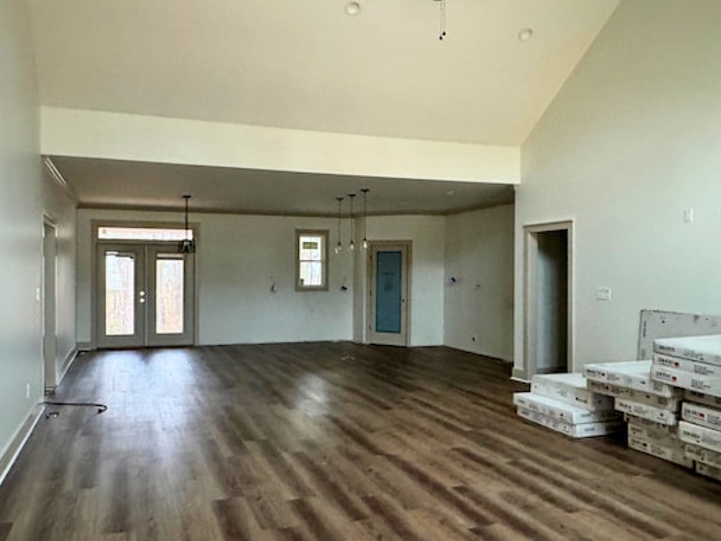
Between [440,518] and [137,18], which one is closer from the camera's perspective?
[440,518]

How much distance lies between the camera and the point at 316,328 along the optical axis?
11.7 meters

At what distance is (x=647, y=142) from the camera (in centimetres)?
564

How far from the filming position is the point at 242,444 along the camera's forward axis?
4.65m

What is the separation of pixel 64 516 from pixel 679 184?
18.0 ft

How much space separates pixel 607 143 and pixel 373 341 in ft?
21.0

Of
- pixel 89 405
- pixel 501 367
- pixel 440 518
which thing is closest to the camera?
pixel 440 518

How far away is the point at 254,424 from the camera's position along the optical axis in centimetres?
526

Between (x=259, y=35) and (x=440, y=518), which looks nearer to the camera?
(x=440, y=518)

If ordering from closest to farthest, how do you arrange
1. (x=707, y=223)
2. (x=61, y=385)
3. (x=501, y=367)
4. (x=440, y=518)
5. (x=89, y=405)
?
(x=440, y=518) < (x=707, y=223) < (x=89, y=405) < (x=61, y=385) < (x=501, y=367)

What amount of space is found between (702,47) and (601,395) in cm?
315

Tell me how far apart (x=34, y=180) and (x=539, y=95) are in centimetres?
543

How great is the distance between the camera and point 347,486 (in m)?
3.77

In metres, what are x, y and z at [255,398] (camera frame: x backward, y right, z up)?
(-6.40, -1.17, -1.43)

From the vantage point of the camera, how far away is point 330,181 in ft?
24.2

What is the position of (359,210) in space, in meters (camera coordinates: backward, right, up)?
(-10.68, -0.01, 1.10)

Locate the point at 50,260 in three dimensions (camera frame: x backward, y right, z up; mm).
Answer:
(-6600, -3559, 111)

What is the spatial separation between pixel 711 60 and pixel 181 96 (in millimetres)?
4870

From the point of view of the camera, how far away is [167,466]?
162 inches

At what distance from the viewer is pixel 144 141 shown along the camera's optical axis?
597 centimetres

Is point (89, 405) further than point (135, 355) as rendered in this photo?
No

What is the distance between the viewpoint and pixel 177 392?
21.9ft

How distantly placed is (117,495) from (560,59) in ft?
19.5
